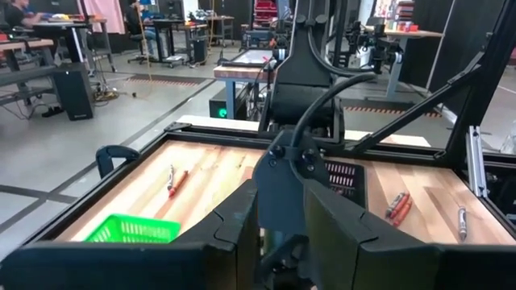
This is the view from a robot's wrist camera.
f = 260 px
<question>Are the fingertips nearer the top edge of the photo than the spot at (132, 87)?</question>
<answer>No</answer>
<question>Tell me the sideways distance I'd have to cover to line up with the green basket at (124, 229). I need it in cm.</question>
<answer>Left 20.7 centimetres</answer>
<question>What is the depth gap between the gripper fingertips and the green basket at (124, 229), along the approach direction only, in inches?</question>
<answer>8.5 inches</answer>
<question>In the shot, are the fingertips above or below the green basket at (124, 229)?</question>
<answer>Above</answer>
